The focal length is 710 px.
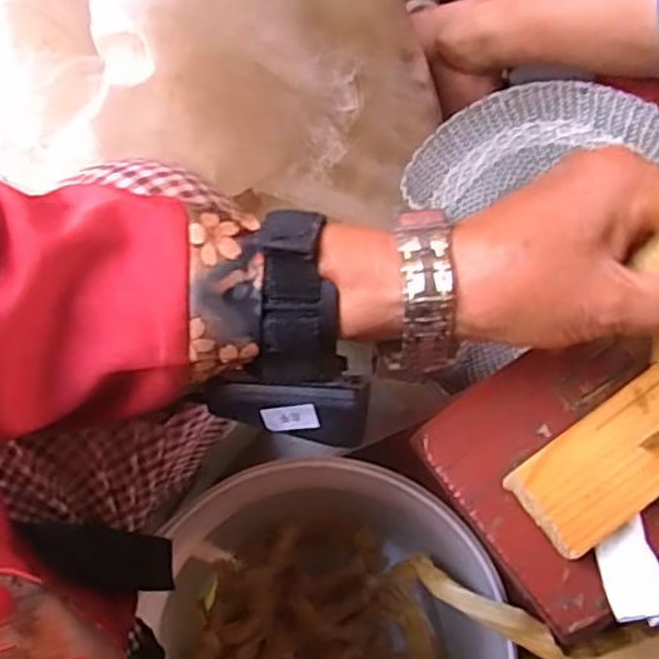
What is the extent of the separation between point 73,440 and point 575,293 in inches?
9.71

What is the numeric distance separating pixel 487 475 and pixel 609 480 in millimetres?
52

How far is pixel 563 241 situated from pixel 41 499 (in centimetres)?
28.4

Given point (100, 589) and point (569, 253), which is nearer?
point (569, 253)

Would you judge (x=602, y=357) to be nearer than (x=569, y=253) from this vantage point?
No

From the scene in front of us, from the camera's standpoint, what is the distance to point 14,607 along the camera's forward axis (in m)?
0.260

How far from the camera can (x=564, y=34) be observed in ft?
2.176

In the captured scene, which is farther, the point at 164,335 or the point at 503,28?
the point at 503,28

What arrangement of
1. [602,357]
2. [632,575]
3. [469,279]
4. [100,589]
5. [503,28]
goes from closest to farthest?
[469,279] < [632,575] < [602,357] < [100,589] < [503,28]

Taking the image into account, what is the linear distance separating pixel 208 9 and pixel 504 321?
32.1cm

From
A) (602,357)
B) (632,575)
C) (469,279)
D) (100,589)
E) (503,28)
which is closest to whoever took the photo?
(469,279)

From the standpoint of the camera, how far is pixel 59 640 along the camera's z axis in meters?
0.270

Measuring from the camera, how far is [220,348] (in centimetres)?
27.6

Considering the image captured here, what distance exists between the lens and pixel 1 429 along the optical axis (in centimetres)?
27.0

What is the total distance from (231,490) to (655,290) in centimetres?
32.3

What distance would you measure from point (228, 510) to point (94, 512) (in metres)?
0.159

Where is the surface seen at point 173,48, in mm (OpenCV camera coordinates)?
(-92, -158, 447)

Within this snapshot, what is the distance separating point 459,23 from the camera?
73.7 cm

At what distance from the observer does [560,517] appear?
0.290 meters

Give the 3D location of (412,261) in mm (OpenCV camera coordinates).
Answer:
(30, -22, 266)

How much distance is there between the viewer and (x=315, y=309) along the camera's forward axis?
0.272 m

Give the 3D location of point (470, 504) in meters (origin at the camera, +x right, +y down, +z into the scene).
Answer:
(0.064, 0.081, 0.314)

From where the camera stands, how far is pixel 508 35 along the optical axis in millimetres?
704
